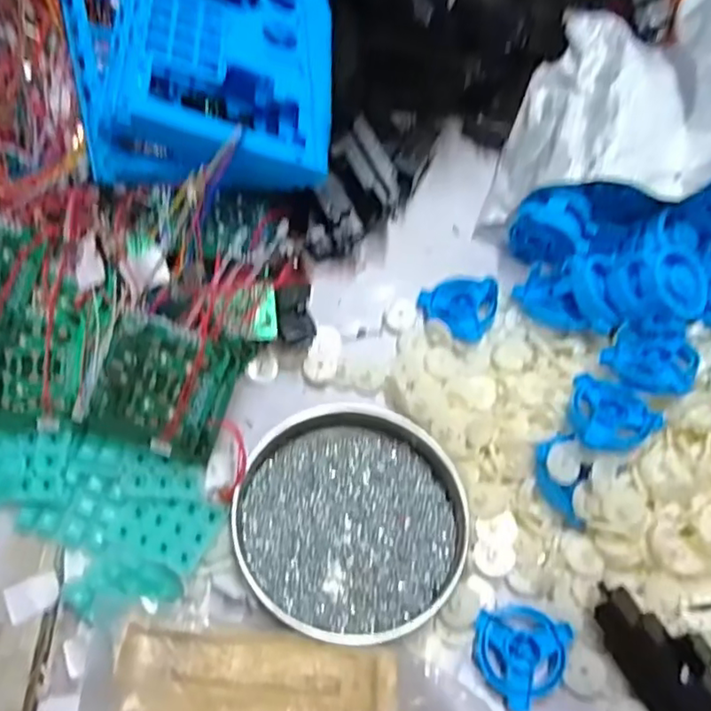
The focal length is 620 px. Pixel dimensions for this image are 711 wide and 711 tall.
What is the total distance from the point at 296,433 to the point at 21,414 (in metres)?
0.166

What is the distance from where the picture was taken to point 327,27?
43.9cm

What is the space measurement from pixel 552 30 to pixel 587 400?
30.3 centimetres

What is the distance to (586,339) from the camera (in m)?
0.437

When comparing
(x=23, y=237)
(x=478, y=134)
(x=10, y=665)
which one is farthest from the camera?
(x=478, y=134)

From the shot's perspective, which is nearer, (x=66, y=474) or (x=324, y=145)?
(x=66, y=474)

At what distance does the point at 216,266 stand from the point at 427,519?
197 millimetres

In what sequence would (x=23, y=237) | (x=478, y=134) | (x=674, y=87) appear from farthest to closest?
(x=478, y=134) → (x=674, y=87) → (x=23, y=237)

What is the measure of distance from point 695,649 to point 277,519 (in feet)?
0.782

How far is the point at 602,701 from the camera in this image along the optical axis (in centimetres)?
34.5

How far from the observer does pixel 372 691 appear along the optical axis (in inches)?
12.29

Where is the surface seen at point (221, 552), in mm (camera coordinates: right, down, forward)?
(-80, 118, 359)

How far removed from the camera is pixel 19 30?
0.421 m

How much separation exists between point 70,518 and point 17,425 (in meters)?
0.064

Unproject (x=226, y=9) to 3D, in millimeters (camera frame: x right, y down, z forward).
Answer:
(-83, -218, 403)

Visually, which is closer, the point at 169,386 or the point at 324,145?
the point at 169,386

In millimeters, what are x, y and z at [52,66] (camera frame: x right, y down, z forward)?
(-203, -193, 414)

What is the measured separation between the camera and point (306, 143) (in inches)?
15.35

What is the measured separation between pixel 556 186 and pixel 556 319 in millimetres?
89

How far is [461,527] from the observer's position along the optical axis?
1.212ft

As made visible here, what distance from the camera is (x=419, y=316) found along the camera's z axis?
0.453m

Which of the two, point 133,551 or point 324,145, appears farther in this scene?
point 324,145

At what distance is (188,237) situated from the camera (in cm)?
36.1
